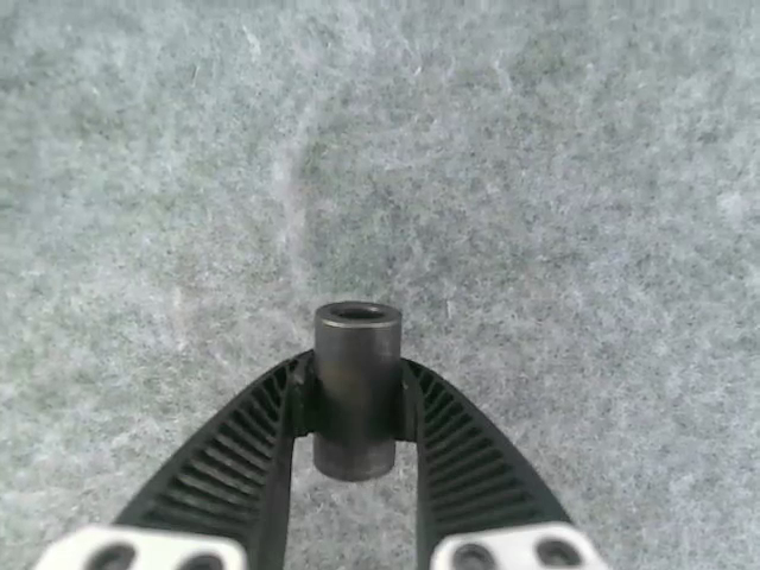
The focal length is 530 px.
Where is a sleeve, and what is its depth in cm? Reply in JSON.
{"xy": [358, 358], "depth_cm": 11.8}
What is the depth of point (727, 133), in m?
0.158
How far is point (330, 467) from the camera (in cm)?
12.3
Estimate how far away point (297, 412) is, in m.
0.118
